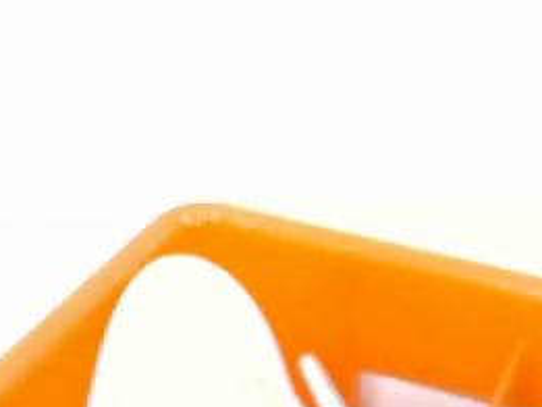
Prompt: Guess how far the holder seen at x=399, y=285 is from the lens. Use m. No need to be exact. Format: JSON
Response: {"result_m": 0.22}

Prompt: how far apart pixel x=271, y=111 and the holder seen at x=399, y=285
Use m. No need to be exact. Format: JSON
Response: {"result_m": 0.04}

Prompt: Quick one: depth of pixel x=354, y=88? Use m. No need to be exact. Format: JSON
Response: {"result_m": 0.23}

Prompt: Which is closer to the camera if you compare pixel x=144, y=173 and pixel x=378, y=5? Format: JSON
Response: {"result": "pixel x=378, y=5"}

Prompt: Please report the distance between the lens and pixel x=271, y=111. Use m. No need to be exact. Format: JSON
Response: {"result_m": 0.24}

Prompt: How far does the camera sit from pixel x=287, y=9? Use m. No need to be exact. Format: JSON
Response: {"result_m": 0.23}

